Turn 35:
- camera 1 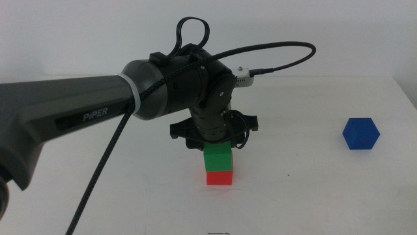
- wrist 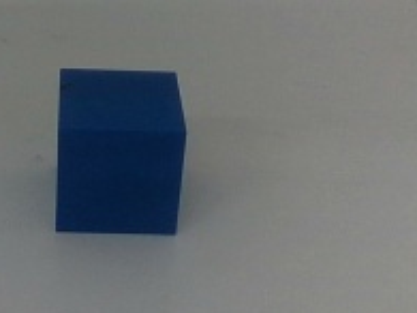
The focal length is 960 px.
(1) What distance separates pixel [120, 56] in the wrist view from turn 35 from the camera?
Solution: Roughly 0.547 metres from the viewpoint.
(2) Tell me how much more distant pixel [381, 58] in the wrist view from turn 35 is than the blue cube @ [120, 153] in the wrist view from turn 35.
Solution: Roughly 0.197 metres.
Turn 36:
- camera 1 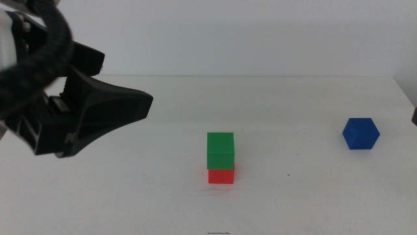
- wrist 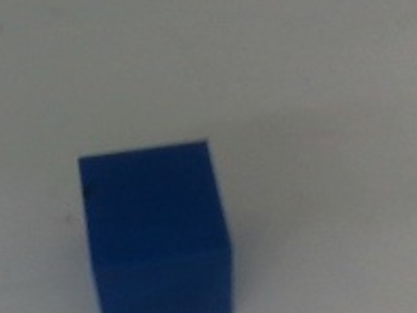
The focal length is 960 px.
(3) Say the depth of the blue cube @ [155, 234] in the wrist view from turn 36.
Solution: 0.342 metres, roughly.
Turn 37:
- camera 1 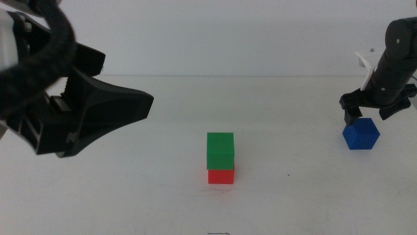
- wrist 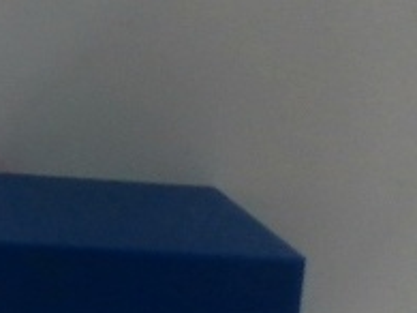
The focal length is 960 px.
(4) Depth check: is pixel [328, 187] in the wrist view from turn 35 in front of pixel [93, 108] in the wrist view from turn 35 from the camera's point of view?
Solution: no
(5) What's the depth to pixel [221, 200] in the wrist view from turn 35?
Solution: About 0.433 metres from the camera.
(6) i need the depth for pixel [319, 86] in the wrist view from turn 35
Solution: Around 0.538 metres.
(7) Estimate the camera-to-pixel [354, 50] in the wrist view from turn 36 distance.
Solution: Its depth is about 0.472 metres.
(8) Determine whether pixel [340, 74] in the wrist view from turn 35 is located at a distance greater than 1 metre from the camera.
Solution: no
